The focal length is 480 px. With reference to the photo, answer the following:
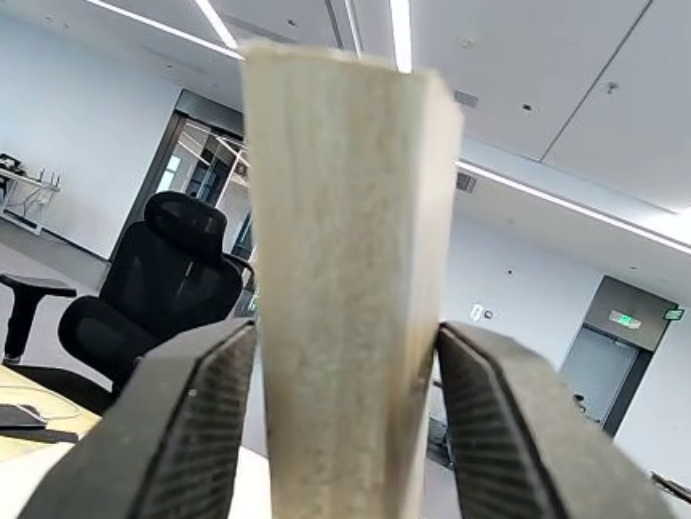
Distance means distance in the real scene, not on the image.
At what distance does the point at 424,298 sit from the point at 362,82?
3.6 cm

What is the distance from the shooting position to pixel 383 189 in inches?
2.93

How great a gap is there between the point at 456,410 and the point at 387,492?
0.020 meters

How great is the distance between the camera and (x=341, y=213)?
77mm

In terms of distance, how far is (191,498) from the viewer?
0.198ft

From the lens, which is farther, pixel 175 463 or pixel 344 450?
pixel 344 450

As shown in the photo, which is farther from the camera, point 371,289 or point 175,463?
point 371,289

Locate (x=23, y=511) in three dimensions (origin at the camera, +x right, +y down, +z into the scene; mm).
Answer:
(-35, 27, 50)

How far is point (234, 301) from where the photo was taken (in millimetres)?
1602

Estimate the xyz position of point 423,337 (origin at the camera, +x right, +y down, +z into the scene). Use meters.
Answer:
(0.014, 0.014, 0.089)

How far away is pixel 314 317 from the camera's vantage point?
8.1cm

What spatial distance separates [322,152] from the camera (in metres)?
0.075

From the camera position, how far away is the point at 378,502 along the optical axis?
0.275 ft

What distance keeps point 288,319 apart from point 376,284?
0.054 ft

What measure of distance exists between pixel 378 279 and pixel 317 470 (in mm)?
38

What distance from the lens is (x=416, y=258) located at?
3.06 inches

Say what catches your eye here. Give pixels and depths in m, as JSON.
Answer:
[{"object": "pale square-cut wooden bar", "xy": [351, 196], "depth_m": 0.076}]
